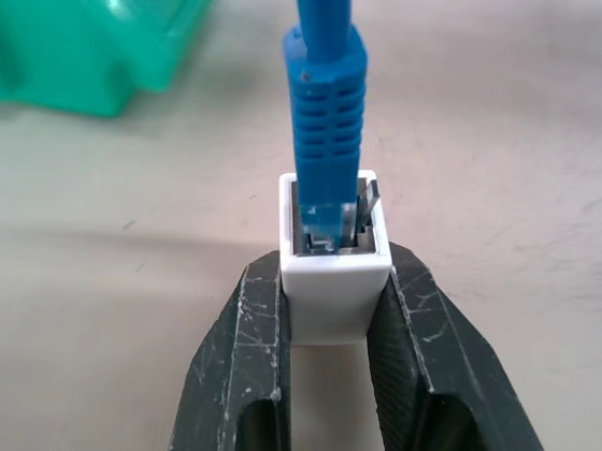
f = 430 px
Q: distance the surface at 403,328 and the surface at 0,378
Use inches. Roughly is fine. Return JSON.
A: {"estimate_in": 3}
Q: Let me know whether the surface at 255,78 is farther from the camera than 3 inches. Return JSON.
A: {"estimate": true}
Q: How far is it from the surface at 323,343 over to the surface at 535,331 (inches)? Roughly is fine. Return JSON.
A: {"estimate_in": 2}
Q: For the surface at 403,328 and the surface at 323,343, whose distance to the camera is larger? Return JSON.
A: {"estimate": "surface at 323,343"}
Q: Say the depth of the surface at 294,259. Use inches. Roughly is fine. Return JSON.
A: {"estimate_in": 3}
